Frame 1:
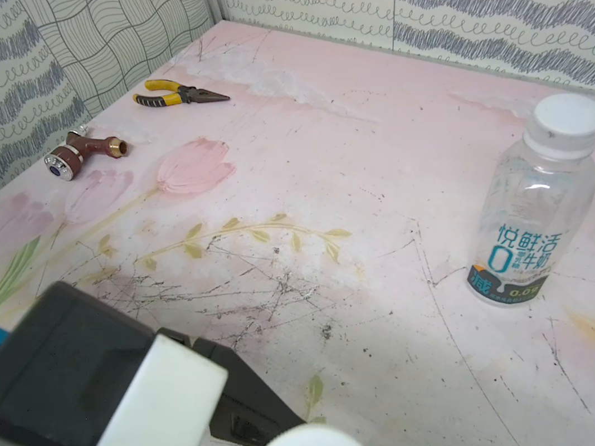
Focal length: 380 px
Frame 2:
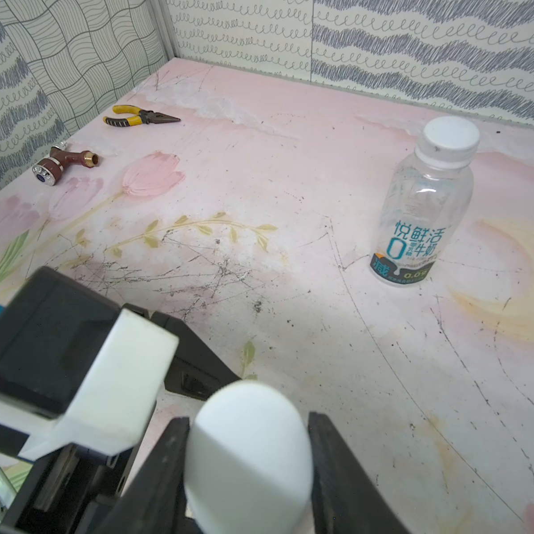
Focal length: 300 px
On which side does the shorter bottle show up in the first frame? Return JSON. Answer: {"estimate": "right"}
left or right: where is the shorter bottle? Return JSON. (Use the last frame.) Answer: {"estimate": "right"}
